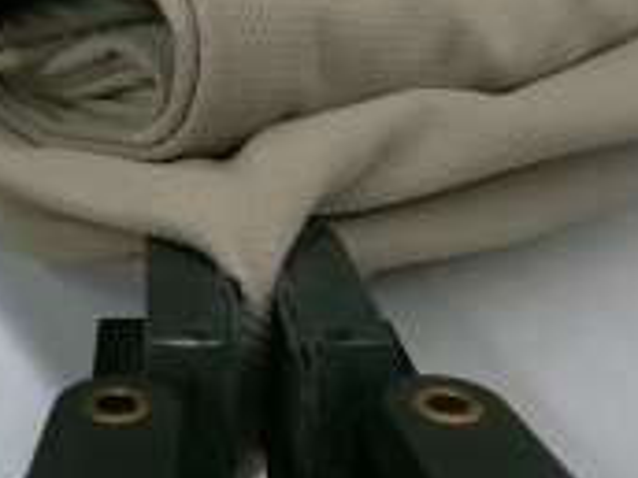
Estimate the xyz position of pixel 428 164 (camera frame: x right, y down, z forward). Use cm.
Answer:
(1.3, -0.9, 10.4)

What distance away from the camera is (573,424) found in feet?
0.461

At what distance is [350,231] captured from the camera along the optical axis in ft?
0.351

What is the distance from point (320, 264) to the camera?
0.090 metres

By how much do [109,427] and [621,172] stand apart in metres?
0.096

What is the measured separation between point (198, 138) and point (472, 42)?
0.043m

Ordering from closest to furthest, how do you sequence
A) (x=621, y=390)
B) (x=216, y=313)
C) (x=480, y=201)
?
(x=216, y=313), (x=480, y=201), (x=621, y=390)

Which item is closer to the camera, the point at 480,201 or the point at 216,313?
the point at 216,313

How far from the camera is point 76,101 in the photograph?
103mm

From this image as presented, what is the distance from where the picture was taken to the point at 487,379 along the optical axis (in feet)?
0.467

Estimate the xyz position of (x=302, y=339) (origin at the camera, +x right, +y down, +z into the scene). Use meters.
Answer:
(-0.002, 0.009, 0.076)

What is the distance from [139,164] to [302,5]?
0.027 meters

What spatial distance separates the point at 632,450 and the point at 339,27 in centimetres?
8.6

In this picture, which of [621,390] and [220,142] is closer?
[220,142]

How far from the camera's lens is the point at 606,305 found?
152mm

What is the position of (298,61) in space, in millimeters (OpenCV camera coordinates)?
(-3, -21, 95)

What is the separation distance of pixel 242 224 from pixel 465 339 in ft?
0.222

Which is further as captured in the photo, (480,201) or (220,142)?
(480,201)

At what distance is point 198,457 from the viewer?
76 mm

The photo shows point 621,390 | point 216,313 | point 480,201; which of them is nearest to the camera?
point 216,313

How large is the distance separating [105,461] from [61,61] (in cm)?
5.9

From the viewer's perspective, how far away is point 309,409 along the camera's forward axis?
0.245 feet

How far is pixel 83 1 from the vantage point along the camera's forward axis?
0.320 ft
